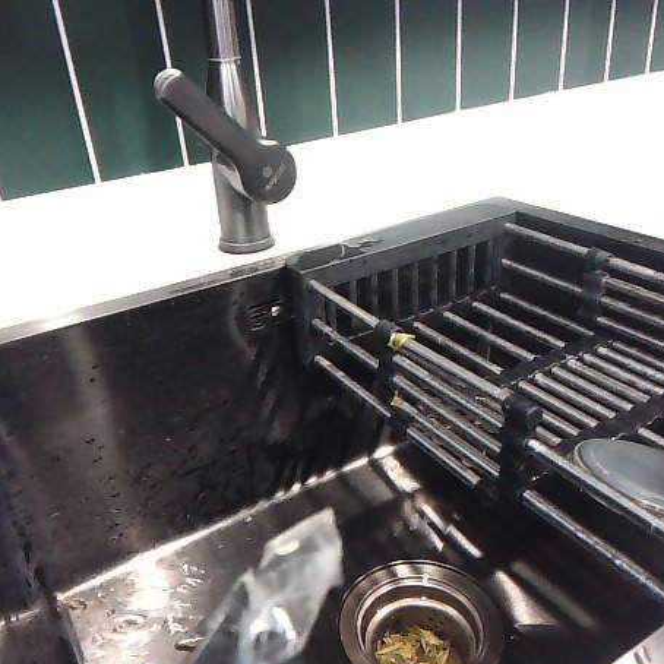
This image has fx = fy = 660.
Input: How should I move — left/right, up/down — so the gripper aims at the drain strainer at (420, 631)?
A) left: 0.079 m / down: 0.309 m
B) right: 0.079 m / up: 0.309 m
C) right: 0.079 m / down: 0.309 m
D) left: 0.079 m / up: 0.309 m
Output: C)
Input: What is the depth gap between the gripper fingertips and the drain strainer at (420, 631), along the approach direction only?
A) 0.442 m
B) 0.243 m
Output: B)
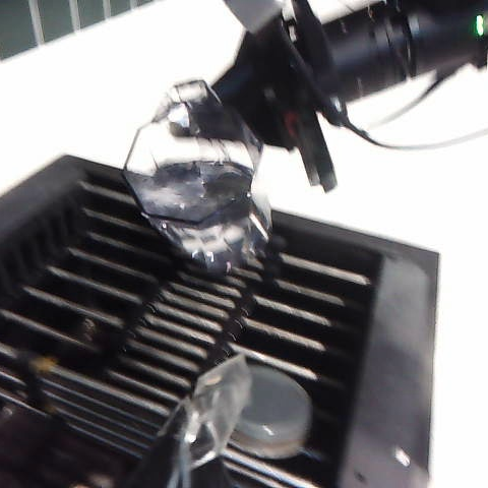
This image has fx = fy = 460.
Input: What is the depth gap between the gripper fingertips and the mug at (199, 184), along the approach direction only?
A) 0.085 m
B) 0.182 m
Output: B)
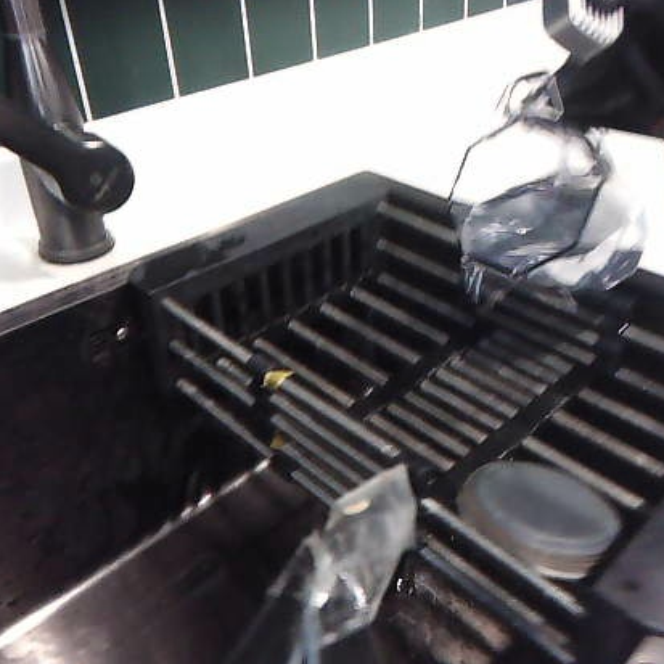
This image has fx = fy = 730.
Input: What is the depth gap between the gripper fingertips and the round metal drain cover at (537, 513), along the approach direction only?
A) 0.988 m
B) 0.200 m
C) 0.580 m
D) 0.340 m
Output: B)
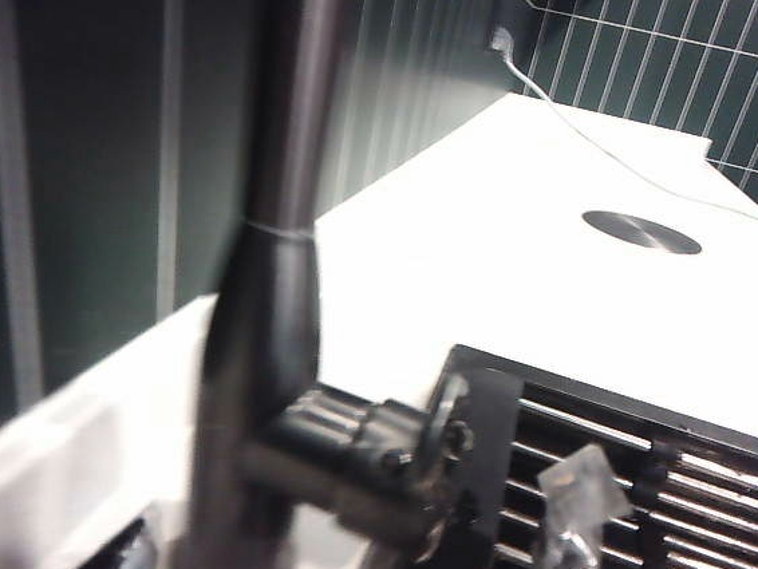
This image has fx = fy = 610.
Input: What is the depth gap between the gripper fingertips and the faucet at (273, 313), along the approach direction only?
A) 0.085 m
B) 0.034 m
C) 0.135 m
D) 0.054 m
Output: A)
